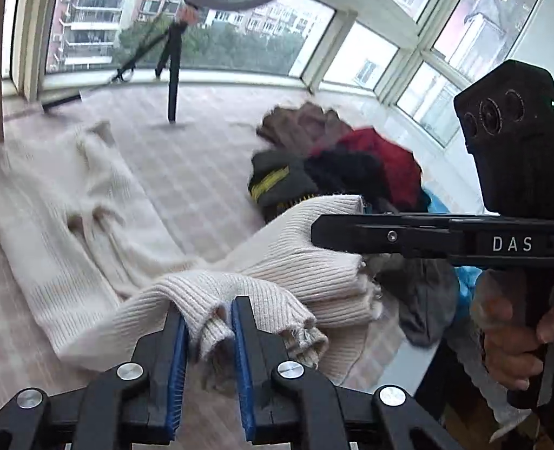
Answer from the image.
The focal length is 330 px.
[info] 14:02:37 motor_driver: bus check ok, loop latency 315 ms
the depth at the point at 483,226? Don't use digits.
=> one hundred fifty millimetres
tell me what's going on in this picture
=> a gripper is holding a cream ribbed knit garment over a checked surface, with a pile of clothes to the right and big windows behind.
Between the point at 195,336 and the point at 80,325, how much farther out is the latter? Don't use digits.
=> one hundred thirty-eight millimetres
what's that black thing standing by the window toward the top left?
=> it looks like a tripod stand.
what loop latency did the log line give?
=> it gave a loop latency of 315 ms.
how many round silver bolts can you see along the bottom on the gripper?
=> there are four.
